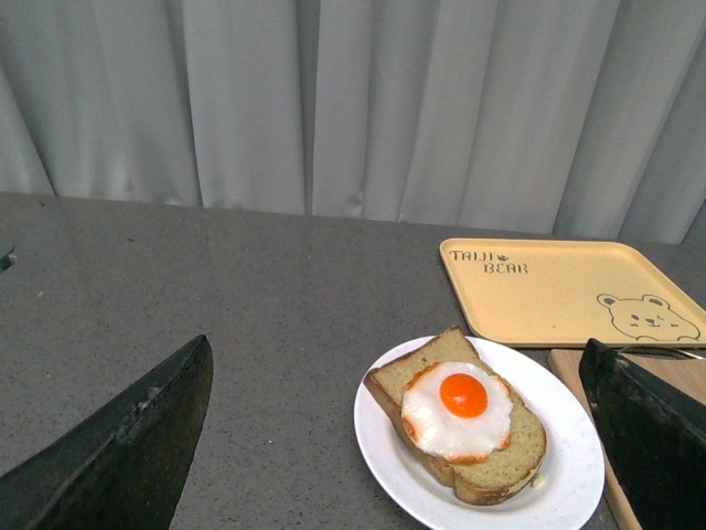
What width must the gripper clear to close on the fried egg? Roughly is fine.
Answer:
approx. 9 cm
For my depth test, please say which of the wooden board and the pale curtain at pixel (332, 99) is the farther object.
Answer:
the pale curtain
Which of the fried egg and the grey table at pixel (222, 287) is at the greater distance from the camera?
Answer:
the grey table
